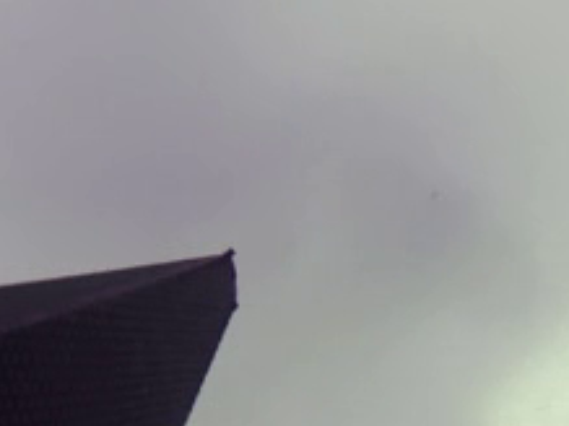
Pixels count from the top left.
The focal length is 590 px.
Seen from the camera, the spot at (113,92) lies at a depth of 17.6 centimeters.
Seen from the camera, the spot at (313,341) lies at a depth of 16.8 centimeters.
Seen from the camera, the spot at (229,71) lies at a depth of 17.0 centimeters.
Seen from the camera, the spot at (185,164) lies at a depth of 17.3 centimeters.
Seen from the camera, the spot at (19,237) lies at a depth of 18.3 centimeters.
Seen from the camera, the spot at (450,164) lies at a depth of 16.1 centimeters.
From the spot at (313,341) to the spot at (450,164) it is 6.4 centimeters.
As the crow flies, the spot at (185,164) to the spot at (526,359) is 11.4 centimeters.
